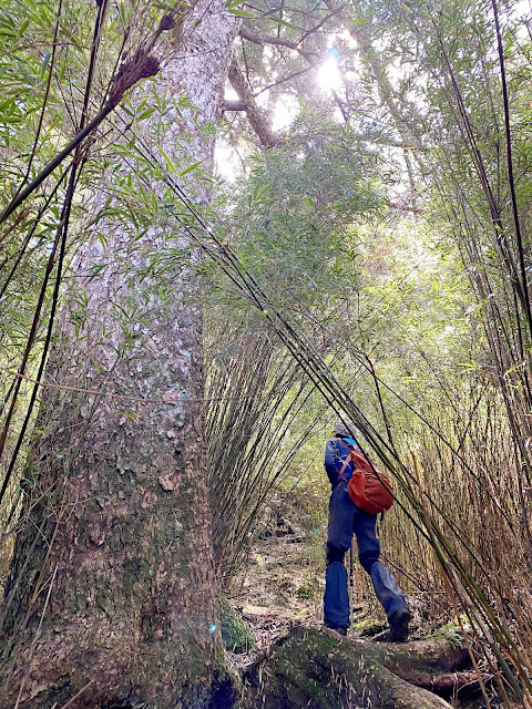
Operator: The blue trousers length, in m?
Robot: 1.05 meters
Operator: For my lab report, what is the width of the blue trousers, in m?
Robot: 0.38 meters
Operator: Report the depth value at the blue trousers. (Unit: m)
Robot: 4.55 meters
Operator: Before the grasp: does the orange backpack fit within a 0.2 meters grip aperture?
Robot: nope
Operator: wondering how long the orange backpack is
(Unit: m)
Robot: 0.58 meters
